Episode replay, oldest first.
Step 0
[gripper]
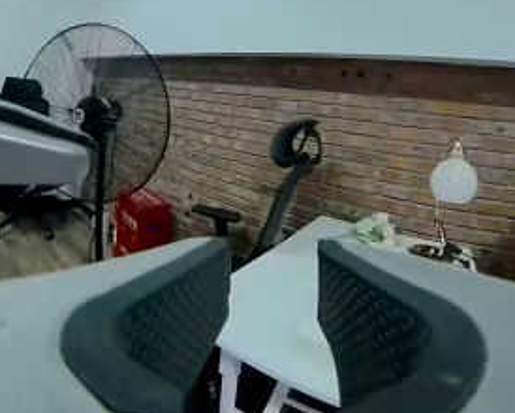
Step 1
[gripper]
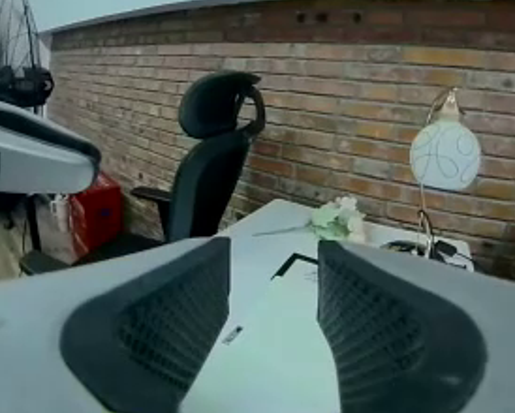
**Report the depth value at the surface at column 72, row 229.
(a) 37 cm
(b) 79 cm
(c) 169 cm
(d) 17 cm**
(c)

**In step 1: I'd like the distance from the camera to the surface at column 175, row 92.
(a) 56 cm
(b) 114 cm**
(b)

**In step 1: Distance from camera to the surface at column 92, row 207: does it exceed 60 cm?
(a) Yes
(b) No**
(a)

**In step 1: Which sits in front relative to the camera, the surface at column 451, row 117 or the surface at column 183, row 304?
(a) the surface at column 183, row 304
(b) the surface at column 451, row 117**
(a)

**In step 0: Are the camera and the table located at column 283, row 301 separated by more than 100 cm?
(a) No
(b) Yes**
(a)

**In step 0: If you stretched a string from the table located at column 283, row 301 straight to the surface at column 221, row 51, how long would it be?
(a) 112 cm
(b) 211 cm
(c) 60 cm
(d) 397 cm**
(a)

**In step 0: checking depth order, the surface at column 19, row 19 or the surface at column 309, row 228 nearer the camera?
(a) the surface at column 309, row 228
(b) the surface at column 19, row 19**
(a)

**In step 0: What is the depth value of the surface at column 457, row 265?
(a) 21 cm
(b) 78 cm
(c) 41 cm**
(b)

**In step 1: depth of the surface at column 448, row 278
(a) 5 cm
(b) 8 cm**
(b)

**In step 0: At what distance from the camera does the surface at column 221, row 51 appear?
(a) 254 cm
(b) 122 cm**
(b)

